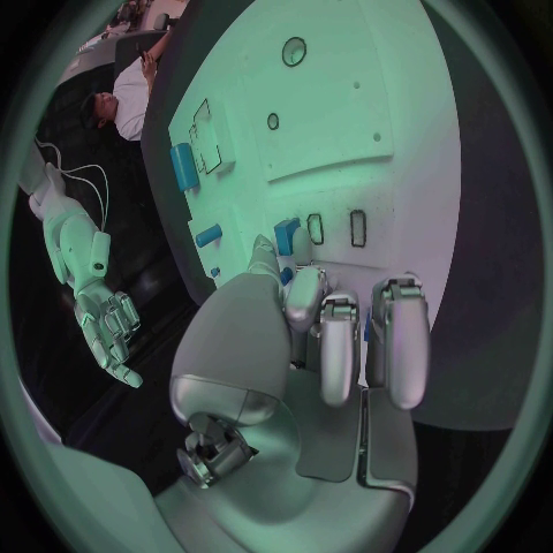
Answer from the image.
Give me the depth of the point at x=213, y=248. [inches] 9.7 in
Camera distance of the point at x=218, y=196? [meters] 0.204 m
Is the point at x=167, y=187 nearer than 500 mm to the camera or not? yes
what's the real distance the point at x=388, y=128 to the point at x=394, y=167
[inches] 0.9 in
